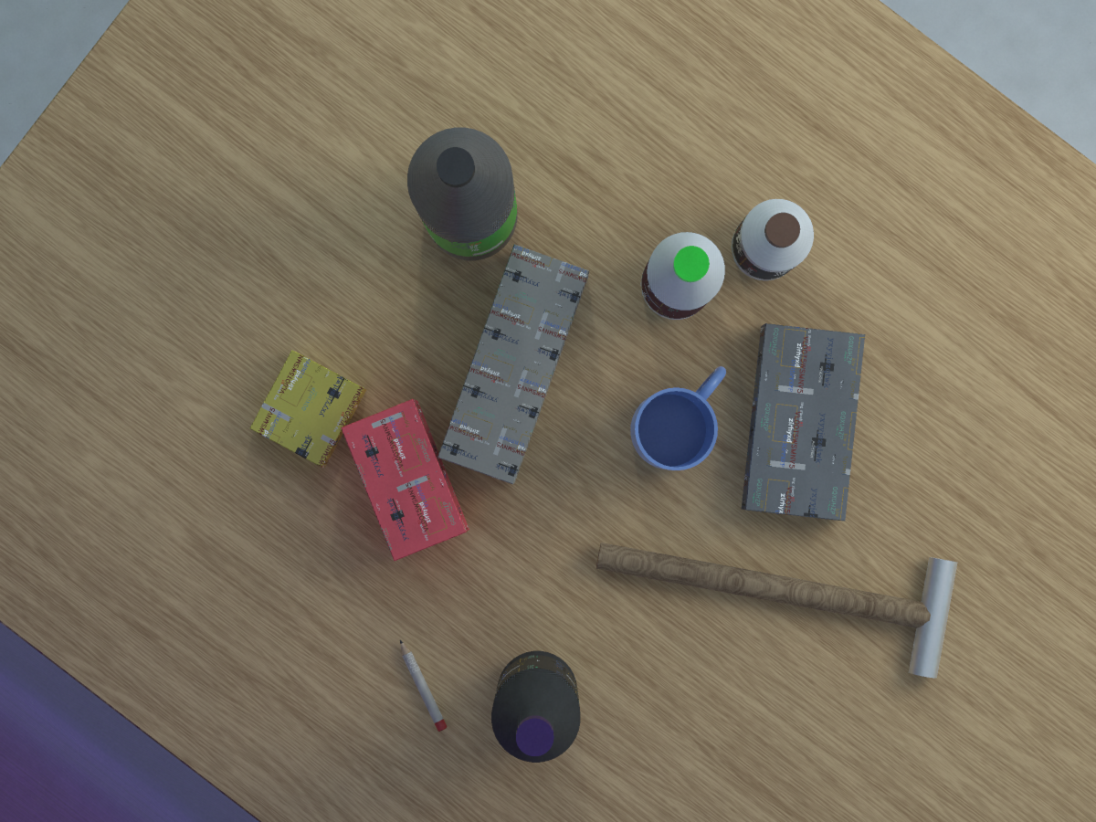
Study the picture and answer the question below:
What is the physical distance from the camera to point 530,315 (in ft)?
5.800

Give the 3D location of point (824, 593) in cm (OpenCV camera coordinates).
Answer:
(25.8, 17.0, 181.2)

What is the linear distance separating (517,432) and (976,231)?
1.578 feet

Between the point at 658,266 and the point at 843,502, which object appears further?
the point at 843,502

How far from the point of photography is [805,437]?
1801 millimetres

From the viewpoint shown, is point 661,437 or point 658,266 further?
point 661,437

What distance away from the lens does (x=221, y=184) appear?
184.6cm

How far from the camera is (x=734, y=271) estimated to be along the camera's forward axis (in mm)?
1844

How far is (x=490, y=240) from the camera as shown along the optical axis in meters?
1.722

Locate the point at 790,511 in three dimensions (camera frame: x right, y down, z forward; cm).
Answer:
(22.5, 9.3, 179.9)

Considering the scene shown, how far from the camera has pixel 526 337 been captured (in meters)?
1.768

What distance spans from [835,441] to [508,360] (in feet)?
1.028

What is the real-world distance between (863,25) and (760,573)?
530mm

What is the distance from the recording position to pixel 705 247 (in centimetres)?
168.1

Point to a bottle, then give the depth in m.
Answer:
(772, 239), 1.703 m

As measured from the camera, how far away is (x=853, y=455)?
1840 millimetres

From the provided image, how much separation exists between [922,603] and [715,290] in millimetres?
371
